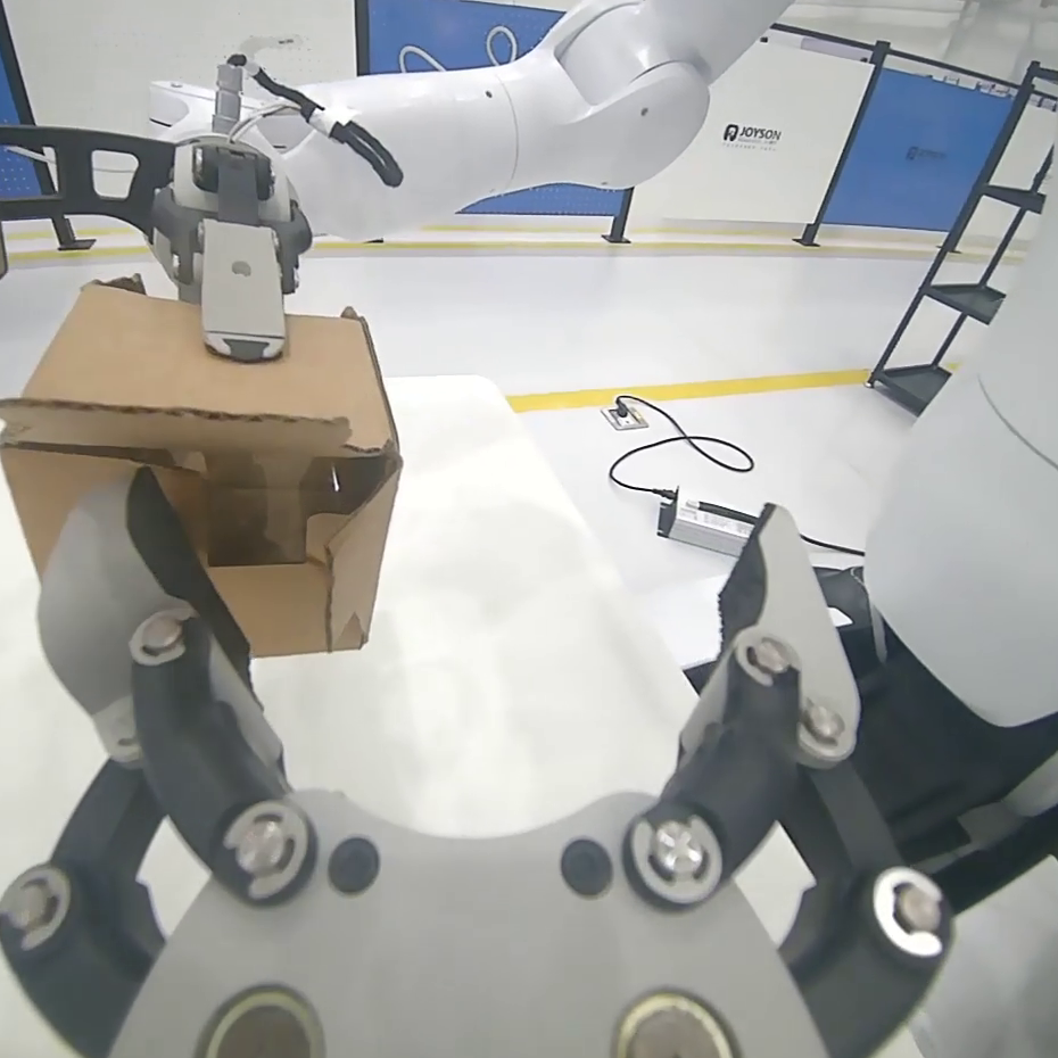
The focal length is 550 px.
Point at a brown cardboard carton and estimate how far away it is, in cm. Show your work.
Pixel: (138, 391)
Edge pixels: (0, 451), (393, 494)
Size in pixels = √((393 − 0)² + (494 − 451)²) = 395 px
Real size ≈ 8.0 cm
Depth = focal length × real size / size in pixels = 550 × 8.0 / 395 = 11.1 cm
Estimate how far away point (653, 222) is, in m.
3.30
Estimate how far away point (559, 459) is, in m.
1.58
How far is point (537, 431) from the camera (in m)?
1.68
